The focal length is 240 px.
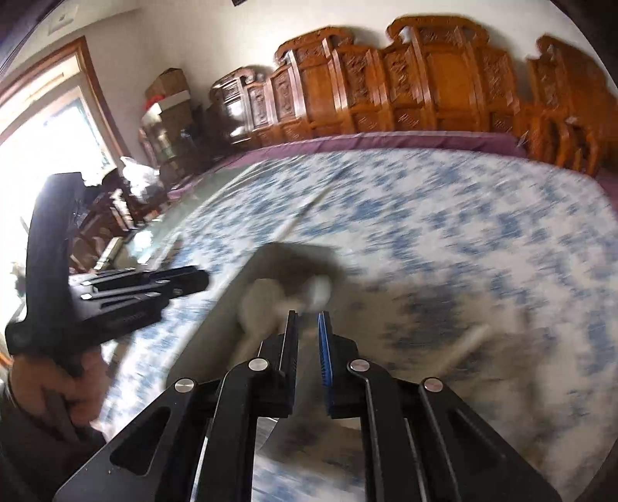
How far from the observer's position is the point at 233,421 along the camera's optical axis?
0.174 feet

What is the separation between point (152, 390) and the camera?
22.6 centimetres

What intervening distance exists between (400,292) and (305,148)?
1092 millimetres

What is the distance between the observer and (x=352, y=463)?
133 millimetres

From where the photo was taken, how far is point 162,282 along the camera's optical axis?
14.9 cm

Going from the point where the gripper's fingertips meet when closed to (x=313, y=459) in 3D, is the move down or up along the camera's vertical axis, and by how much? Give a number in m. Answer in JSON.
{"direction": "down", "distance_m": 0.124}

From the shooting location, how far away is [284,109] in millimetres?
1256

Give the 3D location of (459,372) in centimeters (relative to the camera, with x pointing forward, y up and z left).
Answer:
(15.8, -9.7, -13.1)

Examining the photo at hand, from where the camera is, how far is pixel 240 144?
5.173 feet

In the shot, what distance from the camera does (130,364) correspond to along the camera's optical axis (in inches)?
10.54

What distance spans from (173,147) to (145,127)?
1.162 feet

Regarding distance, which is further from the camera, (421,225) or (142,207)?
(142,207)

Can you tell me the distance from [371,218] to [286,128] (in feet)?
4.132

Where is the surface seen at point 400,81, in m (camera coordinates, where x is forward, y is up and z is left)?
(0.844, 0.870, -0.449)

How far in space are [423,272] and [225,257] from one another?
30.8 cm

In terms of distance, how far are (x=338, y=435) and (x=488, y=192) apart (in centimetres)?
41.8

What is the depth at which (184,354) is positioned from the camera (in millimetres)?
198

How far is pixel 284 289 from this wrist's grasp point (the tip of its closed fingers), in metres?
0.164

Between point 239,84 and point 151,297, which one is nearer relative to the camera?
point 151,297

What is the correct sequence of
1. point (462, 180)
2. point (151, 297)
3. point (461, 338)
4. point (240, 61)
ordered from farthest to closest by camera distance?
1. point (240, 61)
2. point (462, 180)
3. point (461, 338)
4. point (151, 297)

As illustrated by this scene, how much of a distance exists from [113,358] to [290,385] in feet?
1.307

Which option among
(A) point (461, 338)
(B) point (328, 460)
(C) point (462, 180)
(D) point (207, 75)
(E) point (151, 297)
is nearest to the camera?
(E) point (151, 297)

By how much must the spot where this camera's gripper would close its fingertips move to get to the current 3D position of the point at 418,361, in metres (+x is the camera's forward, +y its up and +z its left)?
(0.052, -0.052, -0.097)

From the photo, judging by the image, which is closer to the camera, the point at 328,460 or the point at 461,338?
the point at 328,460

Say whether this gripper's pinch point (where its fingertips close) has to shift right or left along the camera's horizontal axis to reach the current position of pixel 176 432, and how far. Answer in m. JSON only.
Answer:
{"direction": "left", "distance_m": 0.037}

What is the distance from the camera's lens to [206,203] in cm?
63.2

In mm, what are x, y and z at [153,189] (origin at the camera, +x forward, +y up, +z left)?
(1504, 556, 1190)
